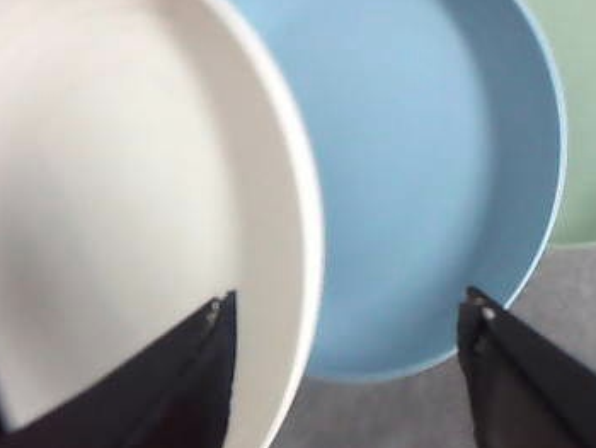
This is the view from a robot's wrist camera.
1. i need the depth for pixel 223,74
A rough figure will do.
10 in.
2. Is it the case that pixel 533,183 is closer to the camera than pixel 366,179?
Yes.
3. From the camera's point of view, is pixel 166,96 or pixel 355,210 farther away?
Pixel 355,210.
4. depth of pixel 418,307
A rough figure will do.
13 in.
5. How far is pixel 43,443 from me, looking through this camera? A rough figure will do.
3 in.
